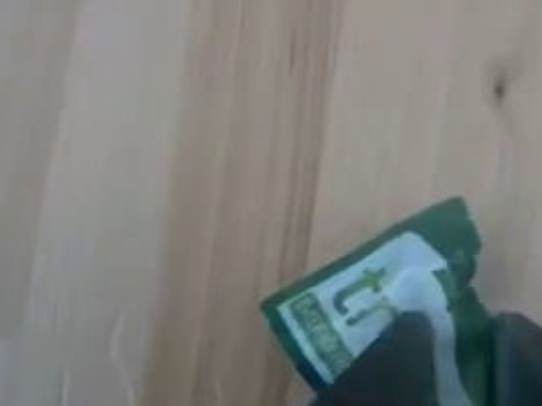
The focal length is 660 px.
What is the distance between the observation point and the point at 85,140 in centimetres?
11.7

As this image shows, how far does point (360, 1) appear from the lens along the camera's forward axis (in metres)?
0.112

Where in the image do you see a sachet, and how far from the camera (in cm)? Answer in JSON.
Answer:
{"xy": [449, 370], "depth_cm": 9.5}

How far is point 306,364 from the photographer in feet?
0.323

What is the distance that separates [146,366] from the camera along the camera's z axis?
109mm

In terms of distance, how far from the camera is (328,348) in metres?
0.098

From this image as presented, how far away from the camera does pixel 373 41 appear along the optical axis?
0.364ft

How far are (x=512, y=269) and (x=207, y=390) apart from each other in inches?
2.09

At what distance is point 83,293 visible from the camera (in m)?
0.113

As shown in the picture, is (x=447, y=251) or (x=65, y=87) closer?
(x=447, y=251)

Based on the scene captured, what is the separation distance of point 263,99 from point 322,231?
24 mm

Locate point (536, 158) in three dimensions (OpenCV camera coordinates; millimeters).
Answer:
(44, -8, 103)

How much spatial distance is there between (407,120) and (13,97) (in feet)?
0.216

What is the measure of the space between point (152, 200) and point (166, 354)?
25mm

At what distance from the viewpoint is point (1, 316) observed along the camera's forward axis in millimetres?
114

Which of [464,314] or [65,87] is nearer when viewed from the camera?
[464,314]

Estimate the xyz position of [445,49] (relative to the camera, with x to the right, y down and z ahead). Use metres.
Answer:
(0.030, -0.026, 0.108)
